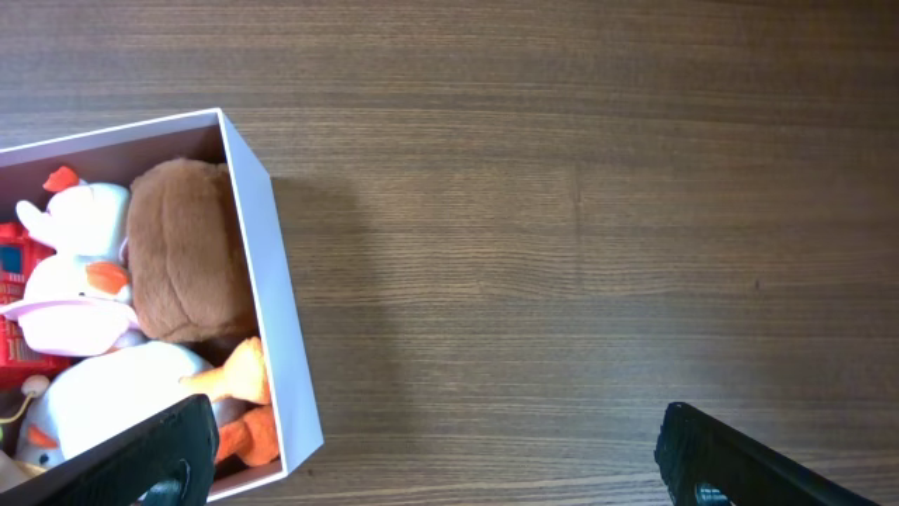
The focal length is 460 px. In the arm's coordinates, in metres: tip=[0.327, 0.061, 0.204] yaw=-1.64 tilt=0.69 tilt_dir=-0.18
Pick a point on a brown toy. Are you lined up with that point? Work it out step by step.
Brown toy: at (186, 243)
Spot straight below the gripper: (415, 386)
Gap right in the image ≈ -0.121 m
Gap up in the image ≈ 0.072 m
Image right, in the arm's axes = (cos(yaw), sin(yaw)) = (cos(-1.64), sin(-1.64)) = (-0.069, -0.998)
Image up, in the arm's axes = (-sin(yaw), cos(yaw)) = (0.998, -0.069)
Move = gap right × image right + gap up × image up = -0.121 × (-0.069, -0.998) + 0.072 × (0.998, -0.069) = (0.080, 0.116) m
Target = tip + move = (0.327, 0.061) + (0.080, 0.116) = (0.407, 0.177) m
Length of the move = √(0.080² + 0.116²) = 0.141 m
Lined up (within 0.02 m)? 0.141 ≥ 0.02, so no
